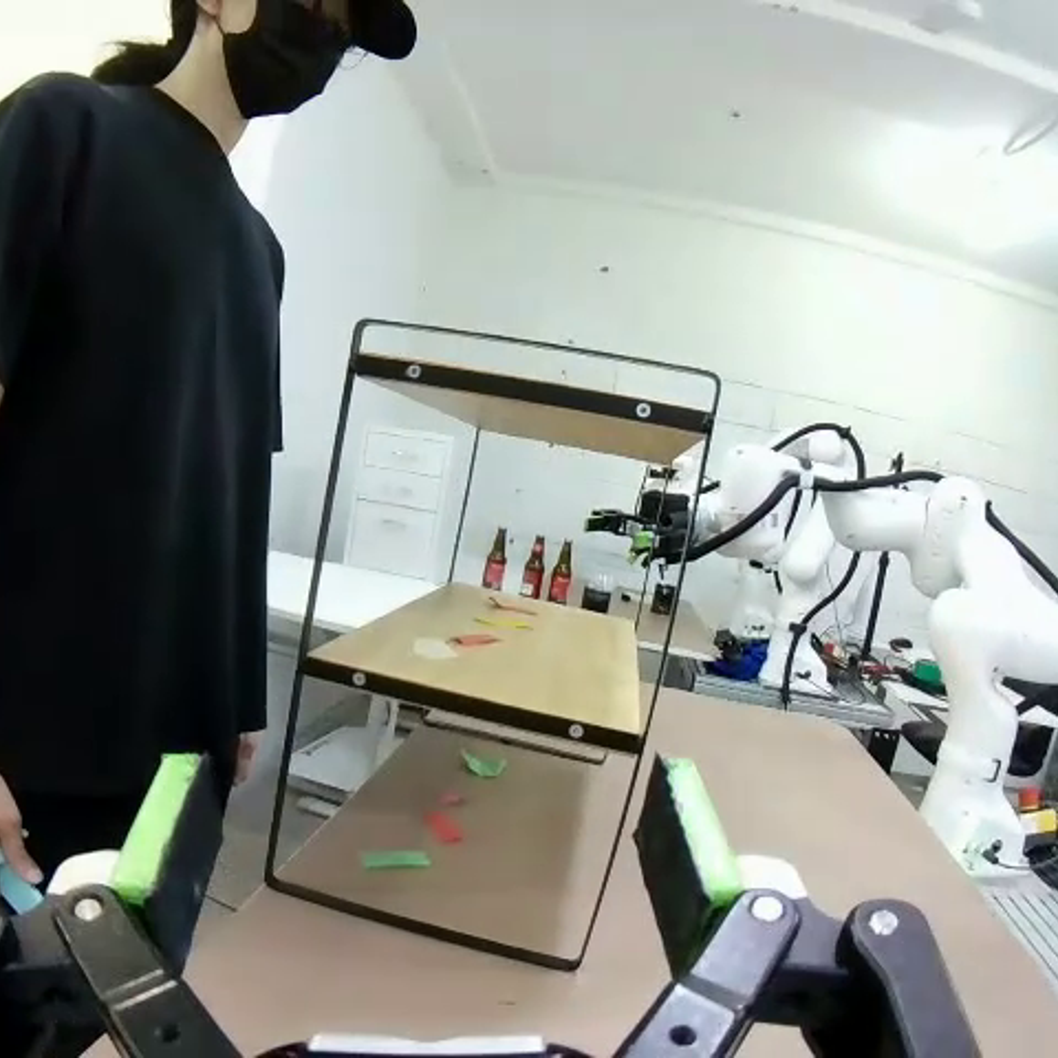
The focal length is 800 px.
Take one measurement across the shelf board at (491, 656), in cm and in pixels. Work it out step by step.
Real size ≈ 19.0 cm
Opposite edges: (364, 628), (638, 689)
Size in pixels = √((638 − 364)² + (689 − 628)²) = 281 px
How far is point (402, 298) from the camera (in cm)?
383.1
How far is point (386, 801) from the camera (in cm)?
65.4
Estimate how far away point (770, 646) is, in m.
2.239
